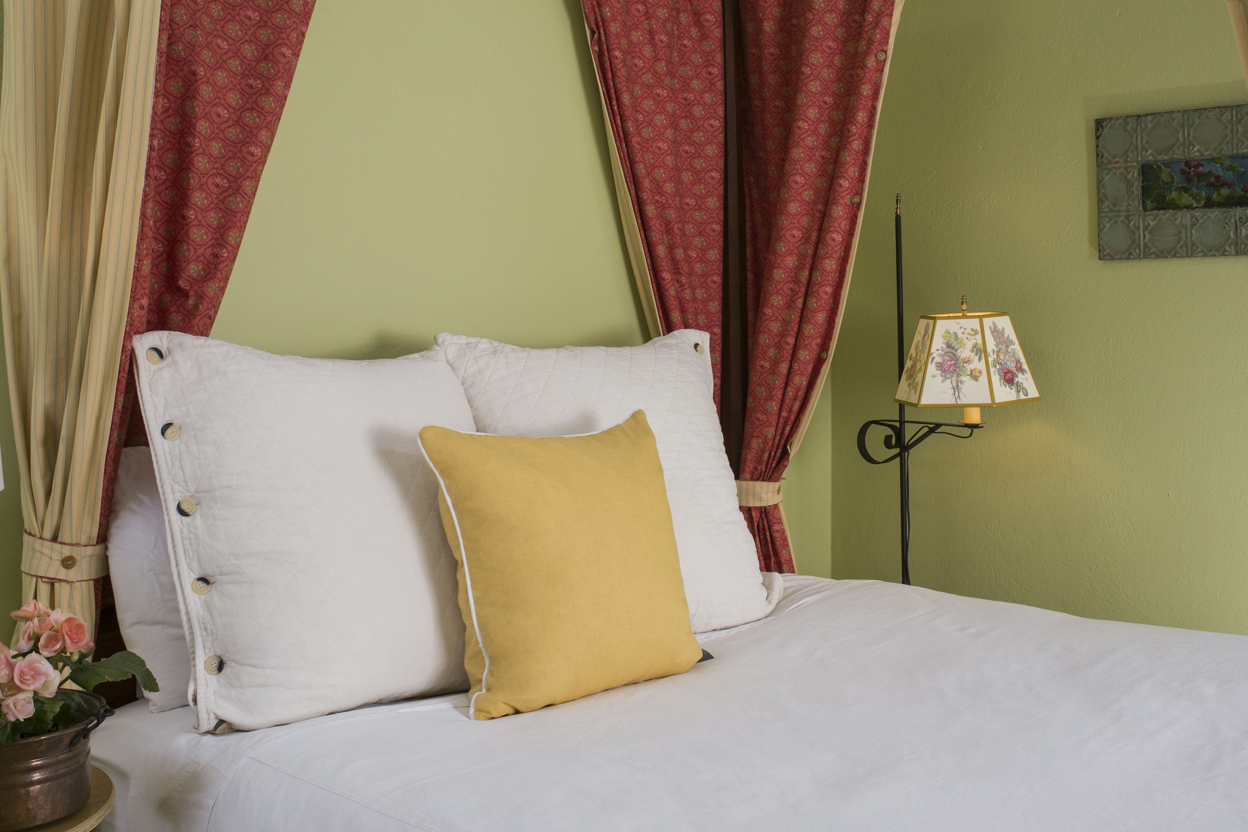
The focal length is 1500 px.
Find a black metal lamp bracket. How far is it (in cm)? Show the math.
Pixel: (912, 439)
Endpoints: (857, 444), (983, 424)
Apparent span = √((983 - 857)² + (444 - 424)²) = 128 px
True span ≈ 32.7 cm
Depth = focal length · true span / apparent span = 1500 · 32.7 / 128 = 383.2 cm
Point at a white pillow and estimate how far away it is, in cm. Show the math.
Pixel: (304, 527)
Endpoints: (256, 351), (352, 706)
Apparent span = √((352 - 256)² + (706 - 351)²) = 368 px
True span ≈ 61.2 cm
Depth = focal length · true span / apparent span = 1500 · 61.2 / 368 = 249.5 cm
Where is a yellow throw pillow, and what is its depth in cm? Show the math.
Pixel: (561, 564)
Endpoints: (524, 436), (597, 691)
Apparent span = √((597 - 524)² + (691 - 436)²) = 265 px
True span ≈ 44.7 cm
Depth = focal length · true span / apparent span = 1500 · 44.7 / 265 = 253.0 cm
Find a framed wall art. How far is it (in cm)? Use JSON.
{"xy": [1184, 186], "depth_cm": 349.2}
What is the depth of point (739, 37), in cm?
368.7
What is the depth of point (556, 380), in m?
2.90
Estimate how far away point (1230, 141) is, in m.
3.42
